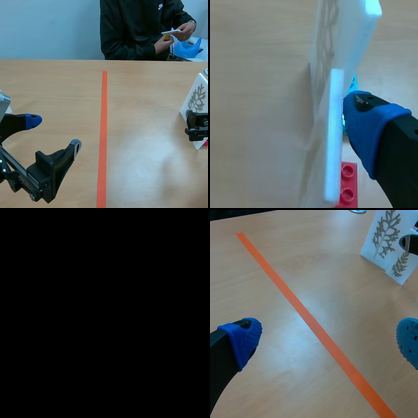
Measured from the camera, is the red brick at 348,186 farther than pixel 374,15? Answer in JSON. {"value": true}
What distance separates pixel 252,129 from the camera? [mm] Roughly is fine. Answer in JSON. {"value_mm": 232}
I want to know how far pixel 388,148 is from the red brick at 348,186. [mm] Roughly is fine. Answer in JSON. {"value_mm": 105}
camera to pixel 261,178 distance pls
[mm] Roughly is fine. Answer in JSON. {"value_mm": 213}
Camera distance of pixel 388,148? [mm] Roughly is fine. Answer in JSON. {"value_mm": 103}
